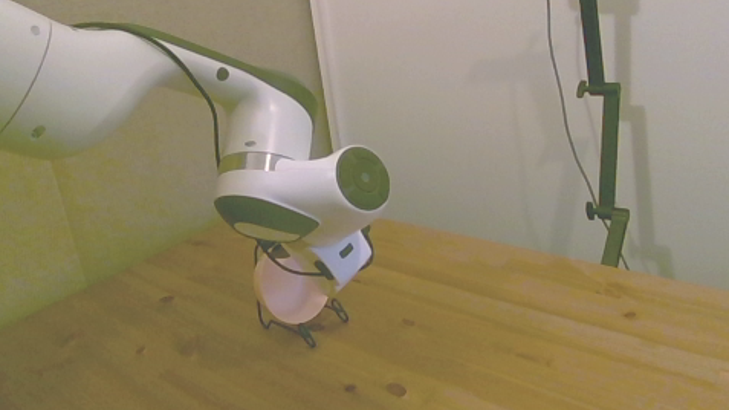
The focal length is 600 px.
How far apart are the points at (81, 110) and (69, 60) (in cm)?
3.9
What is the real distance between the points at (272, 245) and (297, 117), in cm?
28.0
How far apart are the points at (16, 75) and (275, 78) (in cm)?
26.9
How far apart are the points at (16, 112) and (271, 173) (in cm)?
23.6
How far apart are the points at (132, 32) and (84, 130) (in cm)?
10.8
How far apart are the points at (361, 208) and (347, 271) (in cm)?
16.0
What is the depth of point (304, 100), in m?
0.659
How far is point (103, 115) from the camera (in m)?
0.474
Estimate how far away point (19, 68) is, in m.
0.425
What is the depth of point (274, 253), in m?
0.863
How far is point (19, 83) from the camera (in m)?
0.426
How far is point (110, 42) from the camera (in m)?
0.501
